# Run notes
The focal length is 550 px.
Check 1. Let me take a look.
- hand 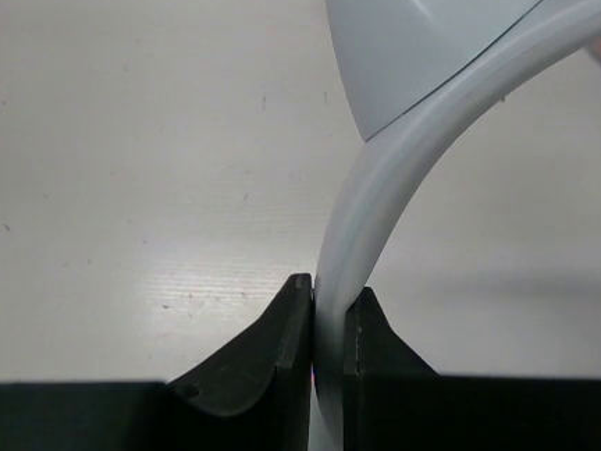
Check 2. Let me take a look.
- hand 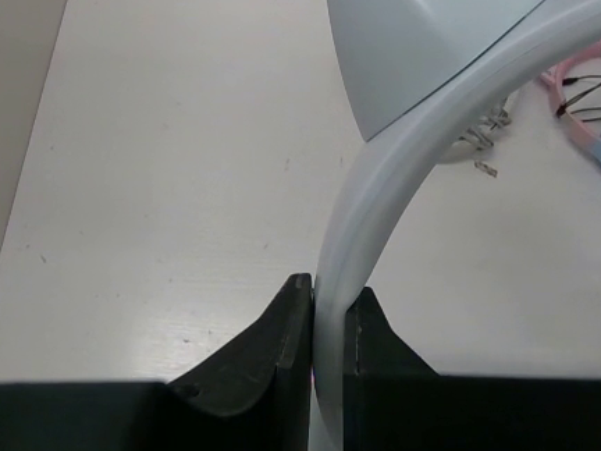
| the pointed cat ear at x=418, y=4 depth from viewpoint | 105 millimeters |
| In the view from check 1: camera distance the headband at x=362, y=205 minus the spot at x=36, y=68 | -490 millimeters |
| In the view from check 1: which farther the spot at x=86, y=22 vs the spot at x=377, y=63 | the spot at x=86, y=22 |
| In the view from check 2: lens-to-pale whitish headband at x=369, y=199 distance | 118 millimeters |
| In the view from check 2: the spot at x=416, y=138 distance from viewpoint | 110 millimeters |
